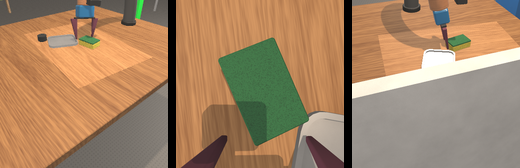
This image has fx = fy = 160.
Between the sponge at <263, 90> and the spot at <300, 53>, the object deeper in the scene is the spot at <300, 53>.
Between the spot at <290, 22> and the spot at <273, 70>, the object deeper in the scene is the spot at <290, 22>.
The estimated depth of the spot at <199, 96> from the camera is 171 mm.
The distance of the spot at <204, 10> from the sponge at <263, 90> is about 111 mm.
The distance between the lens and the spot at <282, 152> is 174 mm.
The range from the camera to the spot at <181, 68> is 171 mm.
